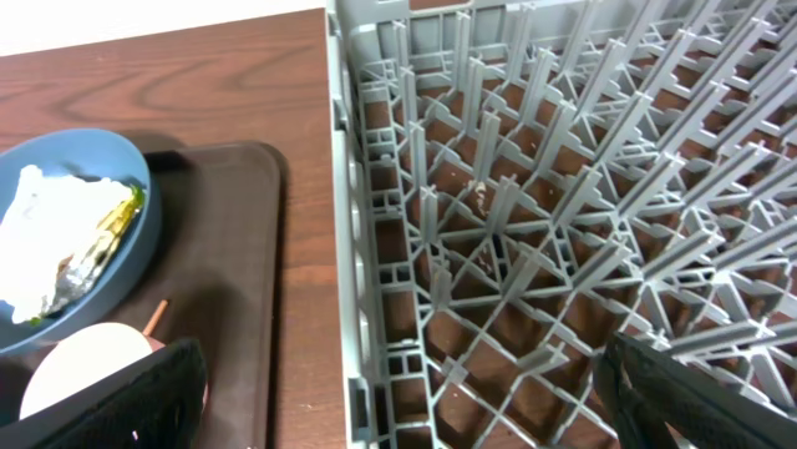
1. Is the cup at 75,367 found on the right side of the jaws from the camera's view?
No
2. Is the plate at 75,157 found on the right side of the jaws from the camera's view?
No
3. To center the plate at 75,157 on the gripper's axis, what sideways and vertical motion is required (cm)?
Move the gripper 29.9 centimetres left and 2.8 centimetres down.
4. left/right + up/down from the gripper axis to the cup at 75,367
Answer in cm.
The in-plane displacement from the gripper axis to the cup at 75,367 amounts to 18.6 centimetres left and 10.1 centimetres down.
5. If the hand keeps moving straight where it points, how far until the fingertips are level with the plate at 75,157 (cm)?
29.0 centimetres ahead.
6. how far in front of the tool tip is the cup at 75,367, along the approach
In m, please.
The cup at 75,367: 0.103 metres.
